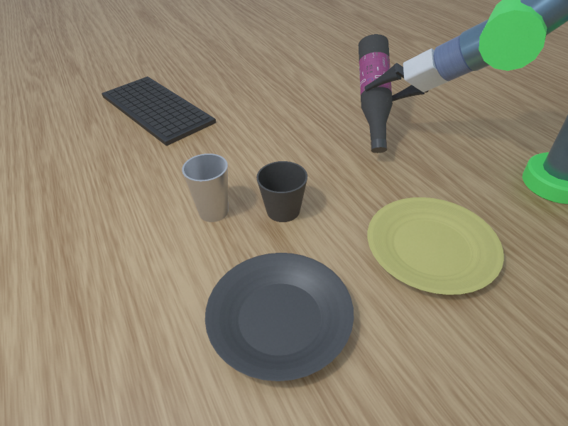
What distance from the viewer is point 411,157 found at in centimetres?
83.3

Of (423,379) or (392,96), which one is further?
(392,96)

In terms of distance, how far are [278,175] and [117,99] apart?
52.5 centimetres

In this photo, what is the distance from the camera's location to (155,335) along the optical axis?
56.0 cm

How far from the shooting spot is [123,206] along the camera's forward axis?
2.458 feet

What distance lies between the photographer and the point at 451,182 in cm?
77.5

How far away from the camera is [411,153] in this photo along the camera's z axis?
0.844 meters

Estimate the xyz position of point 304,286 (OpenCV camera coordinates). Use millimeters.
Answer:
(30, 106, 604)

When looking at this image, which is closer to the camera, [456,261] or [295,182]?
[456,261]

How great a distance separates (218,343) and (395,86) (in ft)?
2.632

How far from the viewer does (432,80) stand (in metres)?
0.735

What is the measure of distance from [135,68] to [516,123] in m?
0.978

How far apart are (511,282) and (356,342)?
0.833ft

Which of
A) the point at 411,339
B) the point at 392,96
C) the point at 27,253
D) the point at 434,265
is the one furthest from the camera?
the point at 392,96

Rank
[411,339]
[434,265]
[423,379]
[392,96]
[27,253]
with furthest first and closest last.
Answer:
[392,96] → [27,253] → [434,265] → [411,339] → [423,379]

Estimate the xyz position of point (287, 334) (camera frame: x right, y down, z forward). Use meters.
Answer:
(0.005, 0.160, 0.552)

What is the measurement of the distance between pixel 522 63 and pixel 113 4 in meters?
1.497

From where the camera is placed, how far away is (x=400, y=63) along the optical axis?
3.757 ft

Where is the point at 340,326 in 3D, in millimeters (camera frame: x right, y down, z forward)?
(73, 147, 543)

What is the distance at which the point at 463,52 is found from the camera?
661 millimetres

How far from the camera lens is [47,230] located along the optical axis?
71.0 cm

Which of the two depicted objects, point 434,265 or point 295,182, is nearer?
point 434,265

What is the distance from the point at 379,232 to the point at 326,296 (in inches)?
5.96
